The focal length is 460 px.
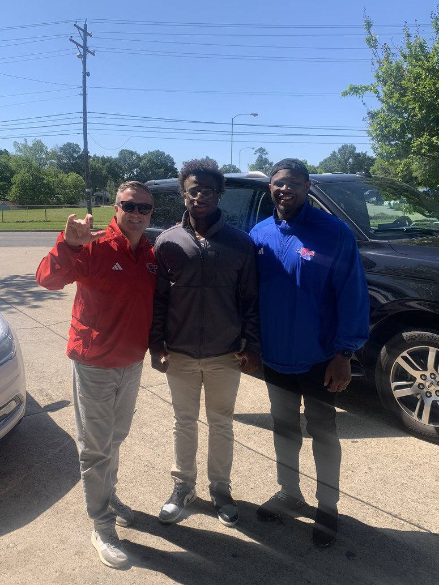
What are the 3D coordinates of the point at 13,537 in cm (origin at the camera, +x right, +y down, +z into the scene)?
(-108, 128, 242)

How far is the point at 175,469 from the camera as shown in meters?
2.68

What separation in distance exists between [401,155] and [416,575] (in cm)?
664

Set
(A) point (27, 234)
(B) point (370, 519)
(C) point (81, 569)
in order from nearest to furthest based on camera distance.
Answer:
(C) point (81, 569) < (B) point (370, 519) < (A) point (27, 234)

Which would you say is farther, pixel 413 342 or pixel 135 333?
pixel 413 342

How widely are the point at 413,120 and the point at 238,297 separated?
5860 mm

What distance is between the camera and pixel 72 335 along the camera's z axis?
7.47 ft

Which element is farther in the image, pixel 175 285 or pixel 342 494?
pixel 342 494

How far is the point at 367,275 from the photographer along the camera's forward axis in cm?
354

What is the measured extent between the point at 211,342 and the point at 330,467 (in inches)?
35.6

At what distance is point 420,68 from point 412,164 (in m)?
1.38

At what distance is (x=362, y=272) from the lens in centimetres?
232

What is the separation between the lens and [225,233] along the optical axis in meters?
2.38

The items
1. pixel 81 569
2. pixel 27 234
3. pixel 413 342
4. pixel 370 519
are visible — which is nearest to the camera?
pixel 81 569

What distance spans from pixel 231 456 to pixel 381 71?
24.0 ft

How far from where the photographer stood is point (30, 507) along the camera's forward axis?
8.67 ft

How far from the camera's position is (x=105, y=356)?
220 cm

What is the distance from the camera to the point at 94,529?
7.69 feet

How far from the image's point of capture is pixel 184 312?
2.39 meters

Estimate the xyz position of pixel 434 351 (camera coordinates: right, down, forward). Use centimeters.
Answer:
(147, 41, 322)

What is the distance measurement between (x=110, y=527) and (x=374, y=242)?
107 inches

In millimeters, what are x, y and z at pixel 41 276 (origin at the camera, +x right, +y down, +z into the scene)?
(-814, -72, 2097)

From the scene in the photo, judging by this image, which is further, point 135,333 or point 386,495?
point 386,495
